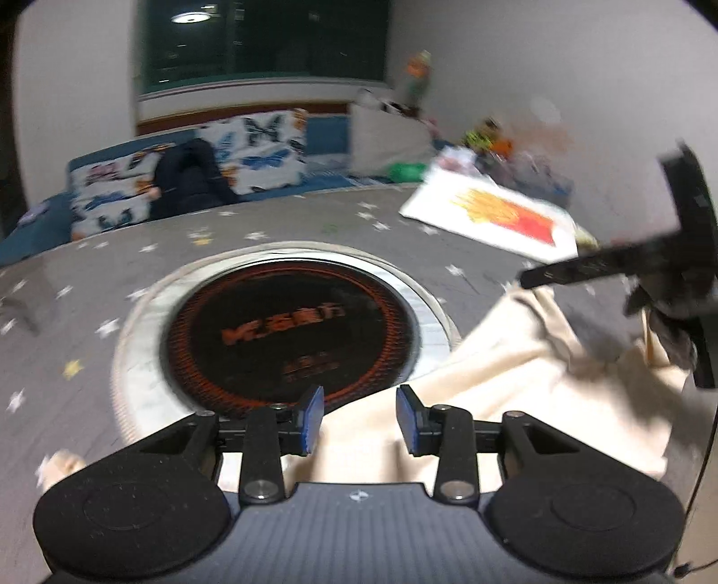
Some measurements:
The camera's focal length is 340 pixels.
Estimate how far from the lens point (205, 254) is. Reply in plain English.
Relative to the camera, point (205, 254) sits at a depth of 37.4 centimetres.
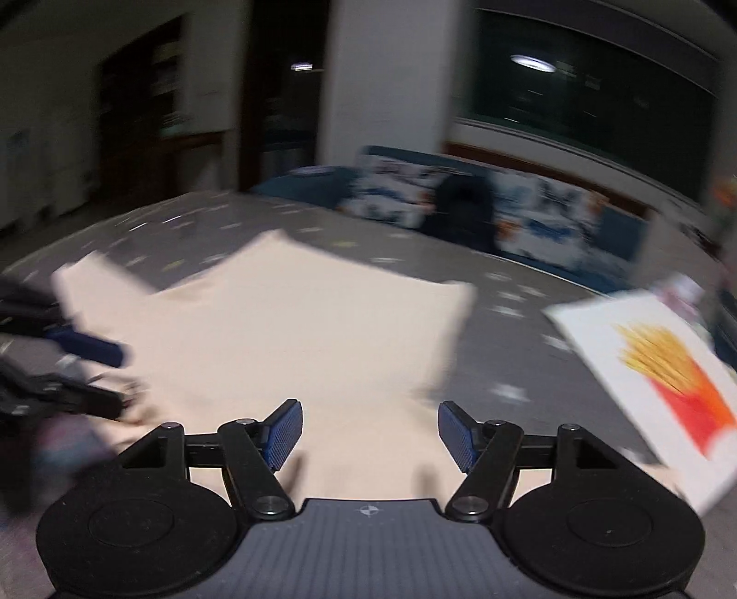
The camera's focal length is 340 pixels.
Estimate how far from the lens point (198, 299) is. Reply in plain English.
Relative to the camera, point (198, 299) sits at a depth of 32.5 centimetres.
